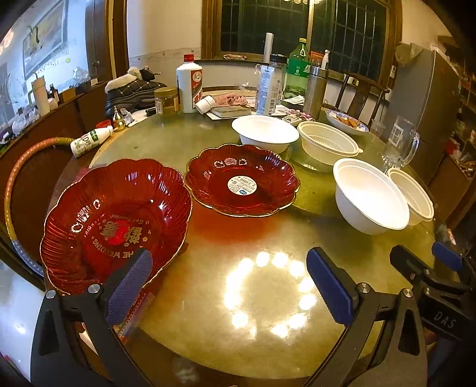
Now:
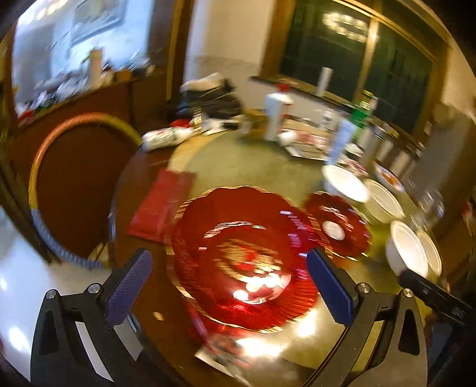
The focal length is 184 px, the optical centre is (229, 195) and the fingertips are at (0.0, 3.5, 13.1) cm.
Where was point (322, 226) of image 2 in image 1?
[227, 183]
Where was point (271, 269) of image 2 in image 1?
[140, 240]
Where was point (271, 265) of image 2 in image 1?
[140, 235]
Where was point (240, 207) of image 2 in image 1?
[112, 182]
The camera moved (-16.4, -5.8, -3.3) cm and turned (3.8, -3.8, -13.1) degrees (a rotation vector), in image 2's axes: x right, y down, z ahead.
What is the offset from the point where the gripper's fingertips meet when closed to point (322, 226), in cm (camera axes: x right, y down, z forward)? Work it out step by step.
In image 1: (227, 183)
Lens distortion: too large to triangulate
Estimated depth: about 31.5 cm
Right of the camera: about 17.7 cm
Down from the camera: about 5.9 cm
From the fingertips = (right, down, depth) - fingertips = (17.7, 5.9, 31.5) - (0.0, 3.5, 13.1) = (17.7, 2.4, 18.4) cm
Between the fingers? no
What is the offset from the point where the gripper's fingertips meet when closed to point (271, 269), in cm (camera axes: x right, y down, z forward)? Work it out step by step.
In image 1: (140, 240)
Lens distortion: too large to triangulate
Estimated depth: about 23.6 cm
Right of the camera: about 5.8 cm
Down from the camera: about 10.3 cm
From the fingertips = (right, down, depth) - fingertips = (5.8, 10.3, 23.6) - (0.0, 3.5, 13.1) = (5.8, 6.8, 10.5) cm
Between the fingers? no
